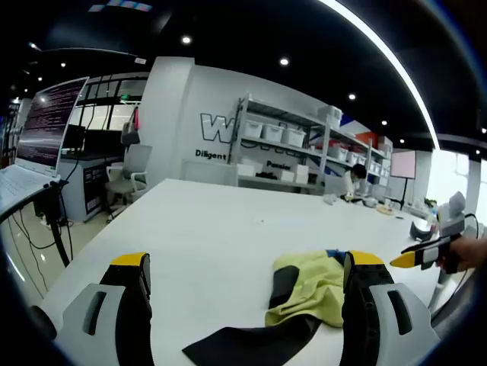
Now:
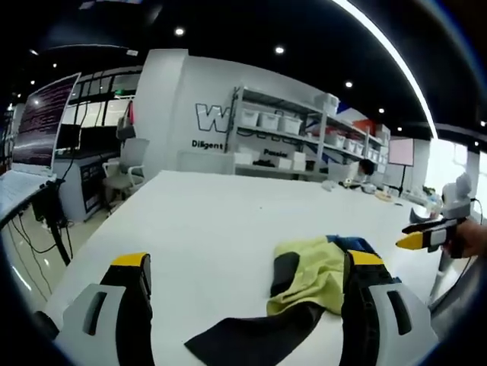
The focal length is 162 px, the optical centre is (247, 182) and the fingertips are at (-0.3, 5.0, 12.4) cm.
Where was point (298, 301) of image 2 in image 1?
[296, 313]
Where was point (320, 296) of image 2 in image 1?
[318, 309]
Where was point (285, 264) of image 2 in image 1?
[285, 277]
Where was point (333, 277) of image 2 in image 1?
[331, 291]
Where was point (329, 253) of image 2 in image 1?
[328, 268]
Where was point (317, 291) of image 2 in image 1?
[315, 304]
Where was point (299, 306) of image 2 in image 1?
[297, 318]
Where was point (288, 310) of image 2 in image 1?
[285, 322]
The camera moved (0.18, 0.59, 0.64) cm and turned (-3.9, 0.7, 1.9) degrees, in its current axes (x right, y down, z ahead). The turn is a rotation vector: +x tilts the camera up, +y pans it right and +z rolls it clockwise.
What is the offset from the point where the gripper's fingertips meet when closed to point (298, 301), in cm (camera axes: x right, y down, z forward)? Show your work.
In image 1: (296, 313)
Lens distortion: too large to triangulate
Estimated depth ≈ 15.6 cm
Right of the camera ≈ 6.5 cm
Down from the camera ≈ 14.9 cm
Offset = (right, down, depth) - fingertips = (6.5, 14.9, 15.6) - (-0.3, 5.0, 12.4) = (6.8, 9.9, 3.2) cm
Is that point where the fingertips would close? no
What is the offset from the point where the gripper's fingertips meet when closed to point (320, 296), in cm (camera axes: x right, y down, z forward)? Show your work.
In image 1: (318, 309)
Lens distortion: too large to triangulate
Estimated depth ≈ 16.9 cm
Right of the camera ≈ 10.5 cm
Down from the camera ≈ 16.2 cm
Offset = (right, down, depth) - fingertips = (10.5, 16.2, 16.9) - (-0.3, 5.0, 12.4) = (10.8, 11.2, 4.5) cm
Is that point where the fingertips would close? no
